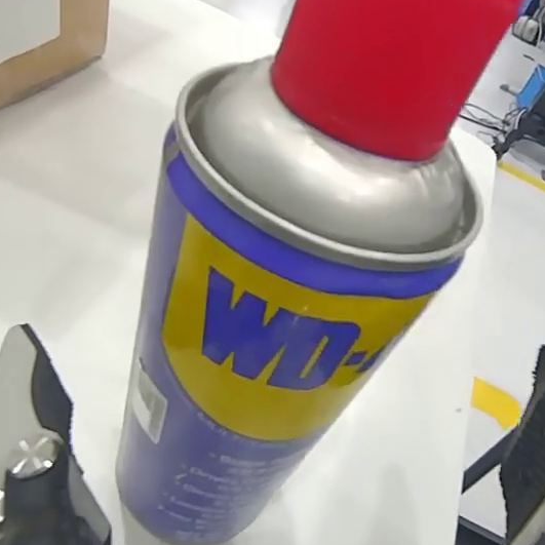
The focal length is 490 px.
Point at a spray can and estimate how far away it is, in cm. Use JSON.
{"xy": [318, 207], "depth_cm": 7.6}
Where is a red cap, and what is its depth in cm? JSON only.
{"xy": [400, 12], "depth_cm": 6.6}
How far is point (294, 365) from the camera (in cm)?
9.5
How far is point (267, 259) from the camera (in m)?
0.078
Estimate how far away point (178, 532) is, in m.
0.169
